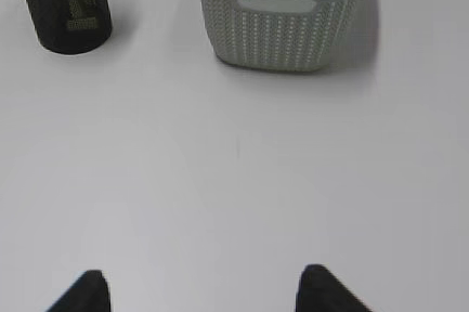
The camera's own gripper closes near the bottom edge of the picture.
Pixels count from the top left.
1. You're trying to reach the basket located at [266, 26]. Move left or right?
right
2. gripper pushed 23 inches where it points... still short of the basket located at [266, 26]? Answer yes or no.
No
